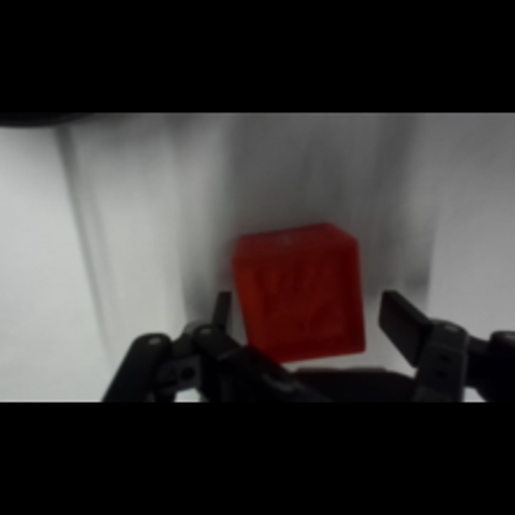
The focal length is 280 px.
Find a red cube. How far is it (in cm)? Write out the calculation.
Position in the image: (300, 290)
Opposite edges: (292, 231), (309, 359)
Size in pixels = sqrt((309 - 292)**2 + (359 - 231)**2) = 129 px
Real size ~ 6.7 cm
Depth = focal length * real size / size in pixels = 280 * 6.7 / 129 = 14.5 cm
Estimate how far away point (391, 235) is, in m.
0.166
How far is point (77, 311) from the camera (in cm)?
18.6
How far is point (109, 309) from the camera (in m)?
0.185
